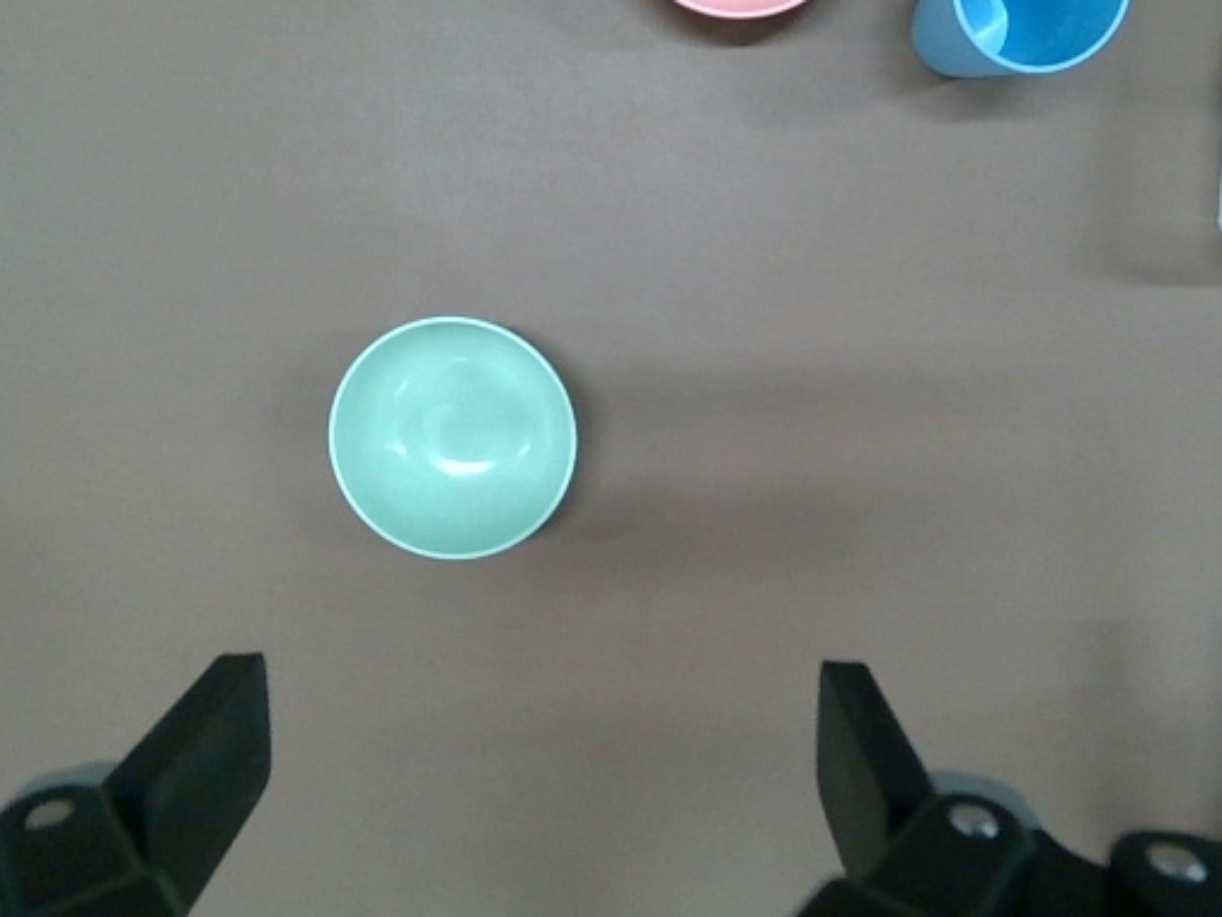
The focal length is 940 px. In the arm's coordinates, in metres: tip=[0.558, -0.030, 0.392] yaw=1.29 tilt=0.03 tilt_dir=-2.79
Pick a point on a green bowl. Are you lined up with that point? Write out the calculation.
Green bowl: at (453, 419)
Spot straight below the gripper: (599, 377)
Gap right in the picture ~ -0.086 m
Gap up in the picture ~ -0.024 m
Picture right, in the arm's axes = (cos(yaw), sin(yaw)) = (cos(1.29), sin(1.29)) = (0.277, 0.961)
Picture up, in the arm's axes = (-sin(yaw), cos(yaw)) = (-0.961, 0.277)
Move = gap right * picture right + gap up * picture up = -0.086 * (0.277, 0.961) + (-0.024) * (-0.961, 0.277) = (-0.001, -0.089) m
Target = tip + move = (0.558, -0.030) + (-0.001, -0.089) = (0.557, -0.119) m
Distance to move = sqrt((-0.001)**2 + (-0.089)**2) = 0.089 m
Lined up (within 0.02 m)? 0.089 >= 0.02, so no
